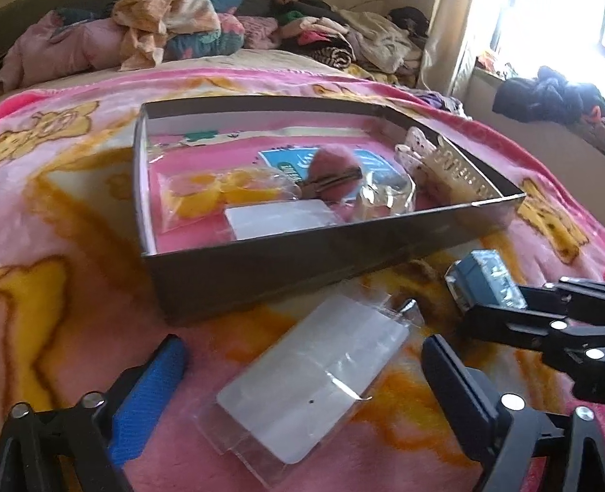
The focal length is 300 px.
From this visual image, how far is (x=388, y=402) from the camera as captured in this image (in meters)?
0.106

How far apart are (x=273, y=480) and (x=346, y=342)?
0.057 metres

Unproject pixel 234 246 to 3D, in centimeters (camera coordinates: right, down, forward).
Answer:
(-2.3, 0.0, 10.1)

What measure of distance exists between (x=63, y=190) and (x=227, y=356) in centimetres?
18.5

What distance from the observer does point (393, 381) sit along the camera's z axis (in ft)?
0.371

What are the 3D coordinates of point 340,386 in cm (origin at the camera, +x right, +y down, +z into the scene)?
(1.3, 4.6, 9.0)

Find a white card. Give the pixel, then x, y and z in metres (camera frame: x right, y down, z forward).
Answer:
(279, 221), at (-0.012, -0.013, 0.156)

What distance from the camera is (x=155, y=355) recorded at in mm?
89

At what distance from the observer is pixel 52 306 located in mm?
101

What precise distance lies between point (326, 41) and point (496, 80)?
1061 millimetres

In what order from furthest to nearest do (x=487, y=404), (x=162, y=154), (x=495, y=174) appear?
(x=495, y=174) → (x=162, y=154) → (x=487, y=404)

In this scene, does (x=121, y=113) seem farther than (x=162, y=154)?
Yes

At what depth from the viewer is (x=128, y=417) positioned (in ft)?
0.205

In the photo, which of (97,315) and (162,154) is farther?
(162,154)

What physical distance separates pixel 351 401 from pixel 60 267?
155mm

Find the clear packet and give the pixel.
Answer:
[306, 386]

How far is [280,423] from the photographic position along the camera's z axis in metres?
0.079

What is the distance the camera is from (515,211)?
222 mm

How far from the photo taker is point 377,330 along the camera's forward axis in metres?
0.111
